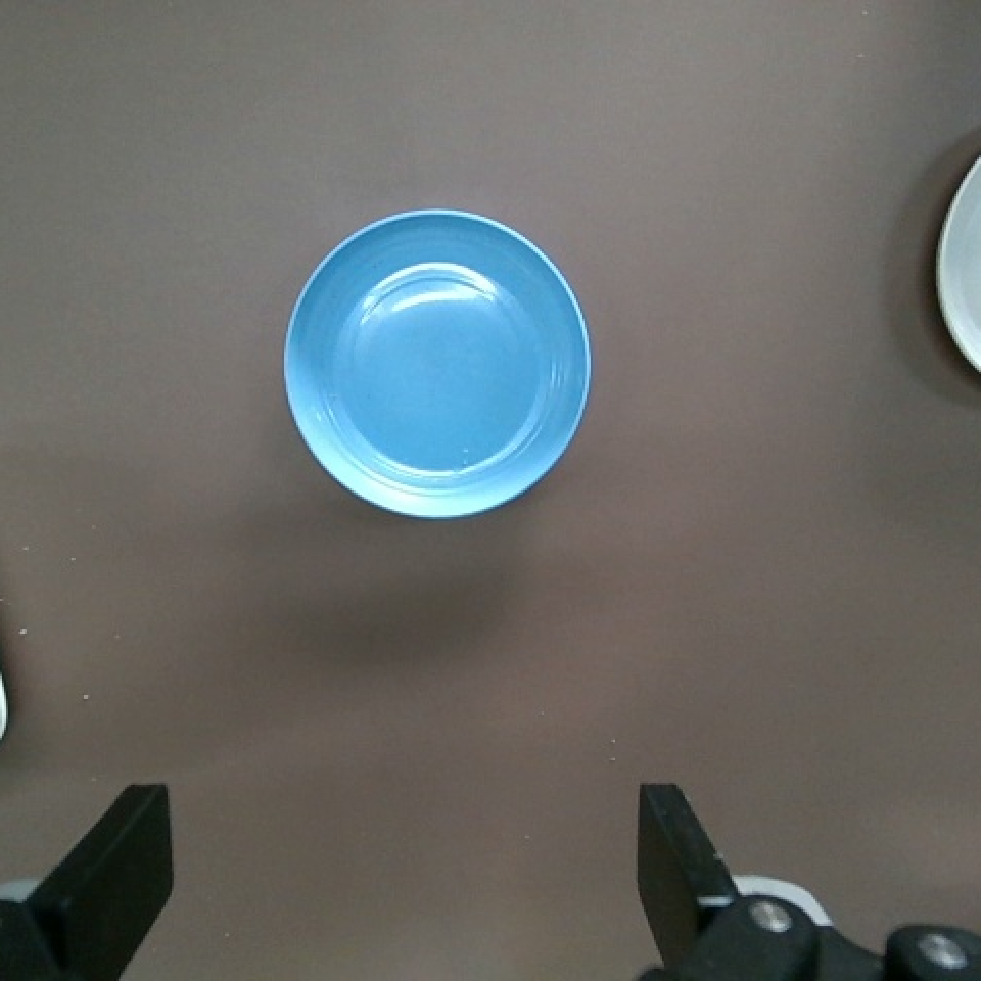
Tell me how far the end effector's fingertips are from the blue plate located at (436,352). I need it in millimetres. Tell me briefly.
The distance separating the blue plate located at (436,352) from the fingertips is 402 millimetres.
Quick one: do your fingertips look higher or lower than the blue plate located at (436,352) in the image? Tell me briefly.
The fingertips are lower in the image.
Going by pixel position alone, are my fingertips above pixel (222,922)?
Yes.
